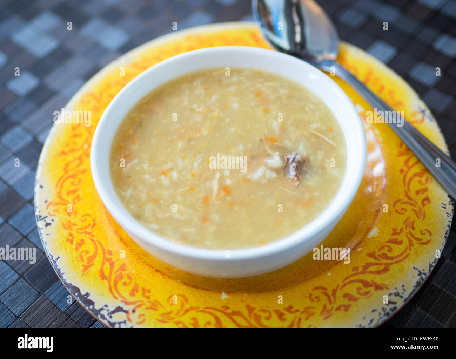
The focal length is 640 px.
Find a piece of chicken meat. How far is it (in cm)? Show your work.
Pixel: (294, 166)
Opposite edges: (294, 183), (296, 152)
Size in the image = √((296 − 294)² + (183 − 152)²) = 31 px
True size ≈ 1.6 cm
Depth = focal length × true size ÷ size in the image = 640 × 1.6 ÷ 31 = 33.0 cm
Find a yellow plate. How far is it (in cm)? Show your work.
Pixel: (267, 299)
Opposite edges: (38, 217), (449, 223)
Size in the image = √((449 − 38)² + (223 − 217)²) = 411 px
True size ≈ 21.2 cm
Depth = focal length × true size ÷ size in the image = 640 × 21.2 ÷ 411 = 33.0 cm
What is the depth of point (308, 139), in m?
0.349
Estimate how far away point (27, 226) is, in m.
0.379
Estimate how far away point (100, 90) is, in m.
0.393
